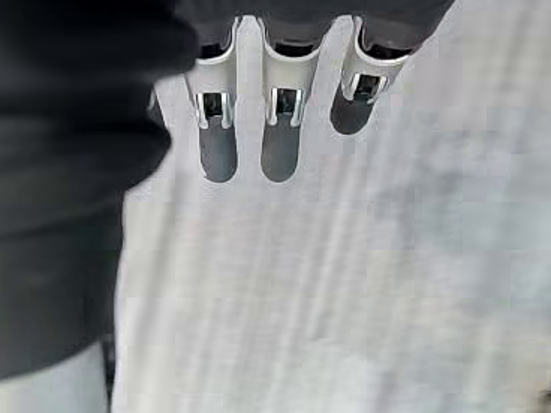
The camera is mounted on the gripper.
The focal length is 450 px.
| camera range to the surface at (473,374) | 53.9 cm |
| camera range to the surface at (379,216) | 58.2 cm |
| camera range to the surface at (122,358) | 77.3 cm |
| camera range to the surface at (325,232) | 61.2 cm |
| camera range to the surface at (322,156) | 61.5 cm |
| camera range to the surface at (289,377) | 63.3 cm |
